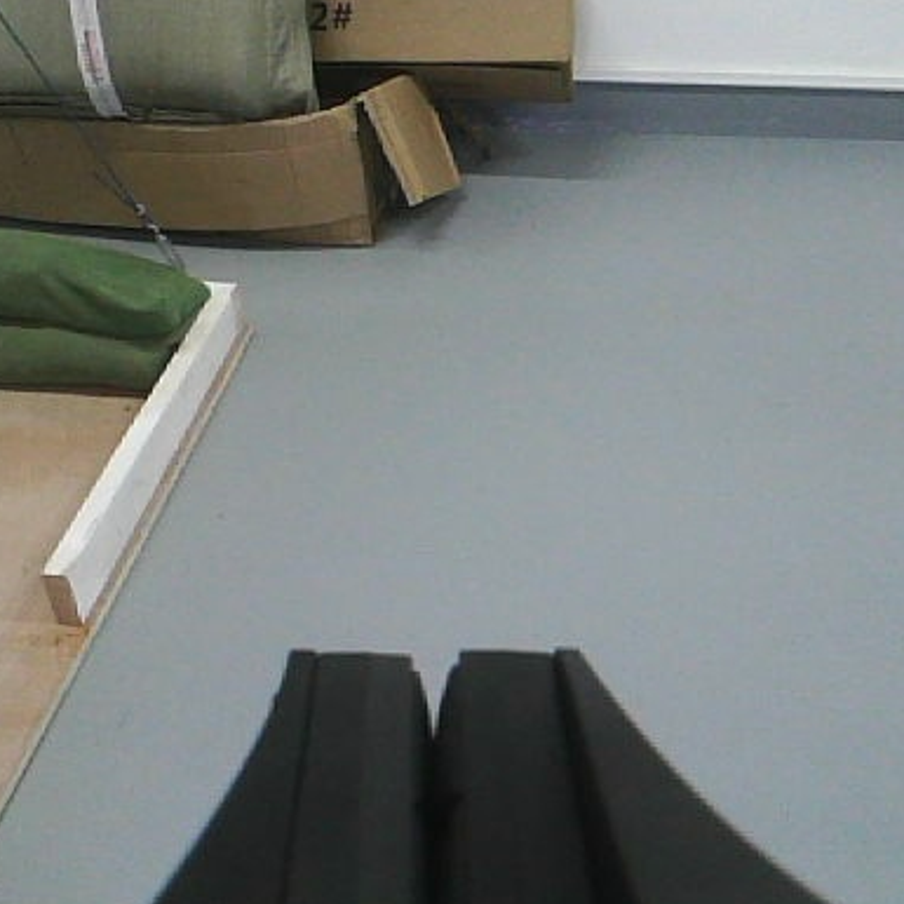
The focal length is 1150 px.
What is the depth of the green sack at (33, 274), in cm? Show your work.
Physical size ≈ 13.3 cm
Opposite edges: (29, 319), (38, 232)
Size in pixels = √((38 − 29)² + (319 − 232)²) = 87 px
Depth = focal length × physical size ÷ size in pixels = 1150 × 13.3 ÷ 87 = 175.8 cm
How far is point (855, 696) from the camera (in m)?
1.238
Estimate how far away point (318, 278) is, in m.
2.011
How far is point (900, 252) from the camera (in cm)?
201.4
